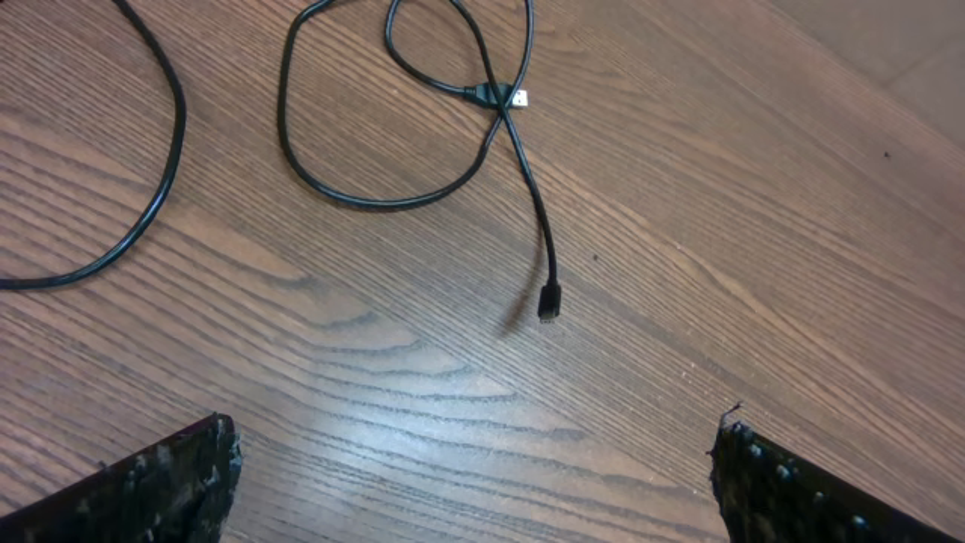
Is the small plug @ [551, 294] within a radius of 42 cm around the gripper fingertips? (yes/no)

yes

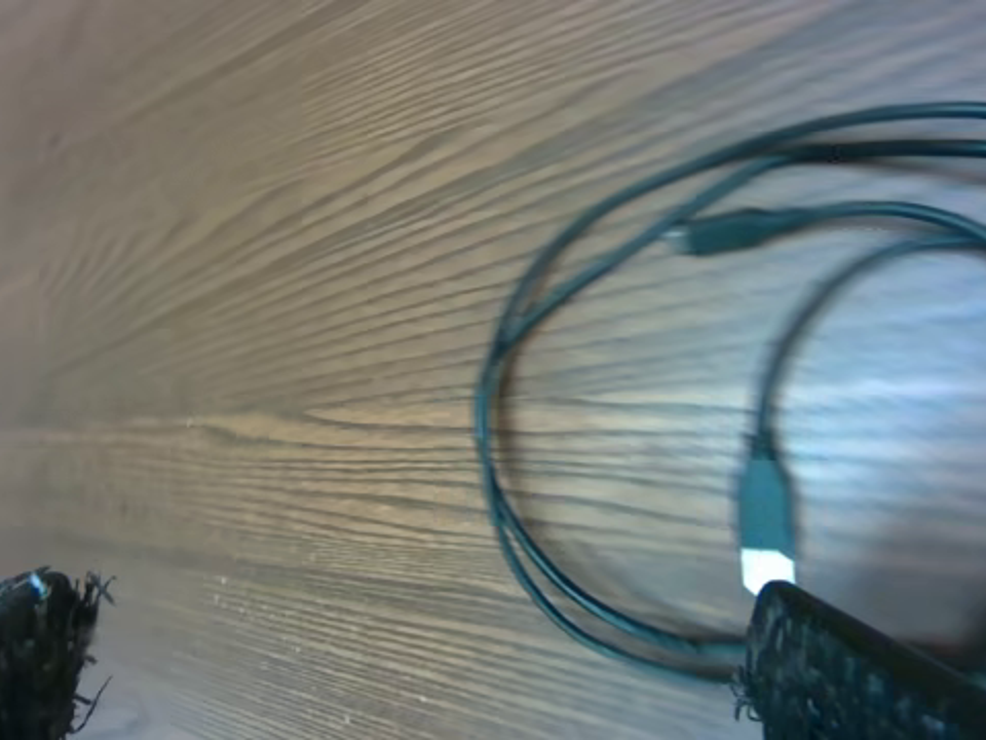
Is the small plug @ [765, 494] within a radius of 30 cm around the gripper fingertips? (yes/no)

yes

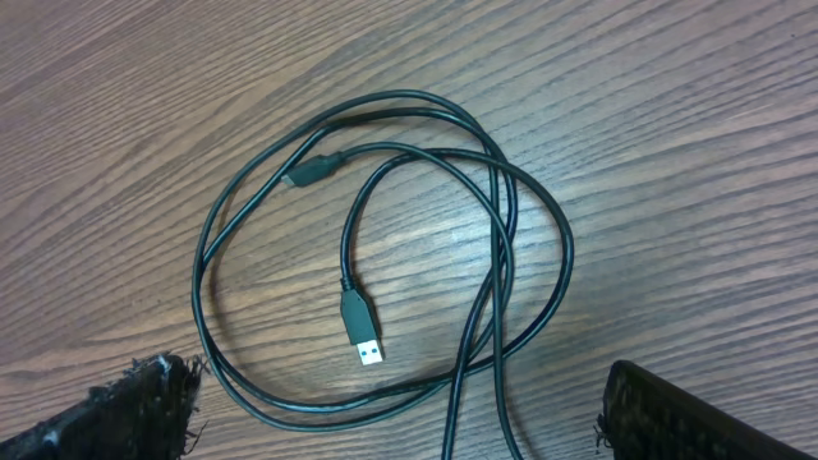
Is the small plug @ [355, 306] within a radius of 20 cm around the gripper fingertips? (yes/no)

yes

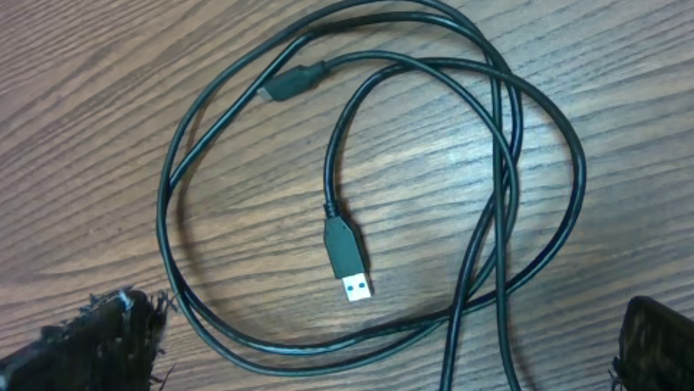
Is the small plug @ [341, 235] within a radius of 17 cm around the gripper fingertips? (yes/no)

yes

